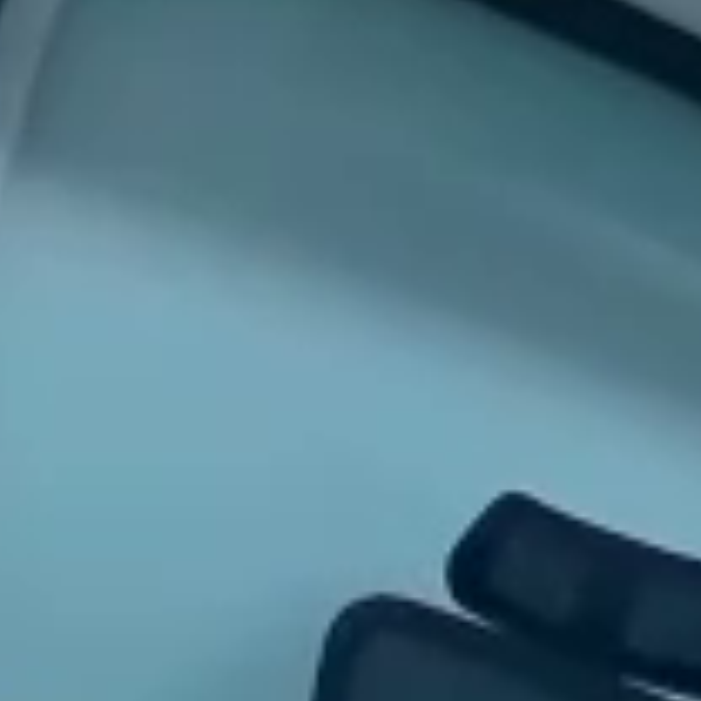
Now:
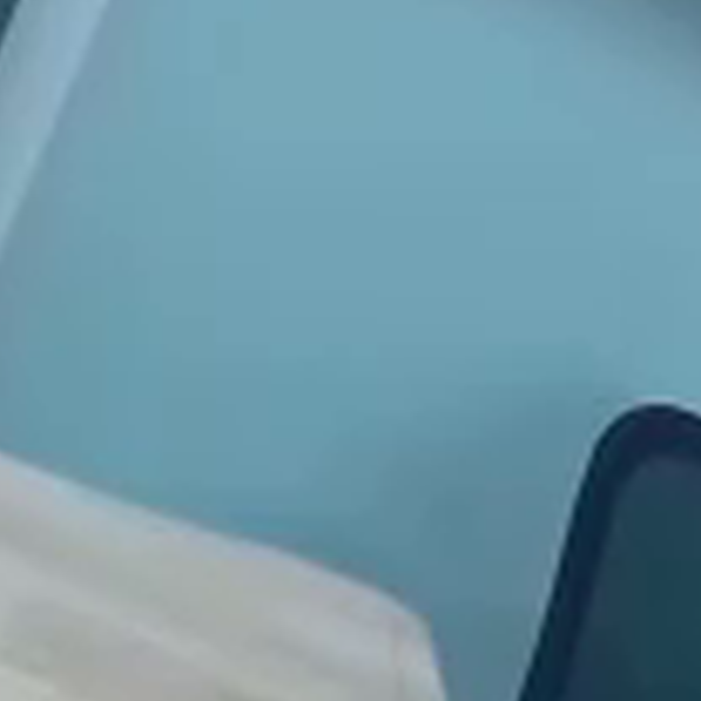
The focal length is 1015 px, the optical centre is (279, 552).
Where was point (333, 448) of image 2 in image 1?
[159, 669]
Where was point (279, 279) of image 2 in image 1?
[100, 536]
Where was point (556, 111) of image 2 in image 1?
[303, 379]
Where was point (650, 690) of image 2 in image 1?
out of view
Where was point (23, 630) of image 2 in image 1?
out of view
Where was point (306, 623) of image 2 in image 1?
out of view
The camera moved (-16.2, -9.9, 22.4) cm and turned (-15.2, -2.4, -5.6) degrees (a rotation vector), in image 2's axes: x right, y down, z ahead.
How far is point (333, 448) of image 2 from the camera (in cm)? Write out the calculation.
Same point in image 1: (159, 669)
Lens distortion: small
Corrected for the turn = (159, 669) rotated by (15.2, 2.4, 5.6) degrees = (204, 388)
Disparity in x = 204 - 333 = -129 px
Pixels from centre = 204 - 279 = -75 px
Depth = (focal length × move right - pixels from centre × move ahead) / disparity = (1015 × (-16.2) - (-75) × 22.4) / (-129) = (-16443 - (-1680)) / (-129) = -14763 / (-129) = 114.4 cm
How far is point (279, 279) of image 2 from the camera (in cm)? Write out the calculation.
Same point in image 1: (100, 536)
Lens distortion: small
Corrected for the turn = (100, 536) rotated by (15.2, 2.4, 5.6) degrees = (153, 244)
Disparity in x = 153 - 279 = -126 px
Pixels from centre = 153 - 279 = -126 px
Depth = (focal length × move right - pixels from centre × move ahead) / disparity = (1015 × (-16.2) - (-126) × 22.4) / (-126) = (-16443 - (-2822.4)) / (-126) = -13620.6 / (-126) = 108.1 cm
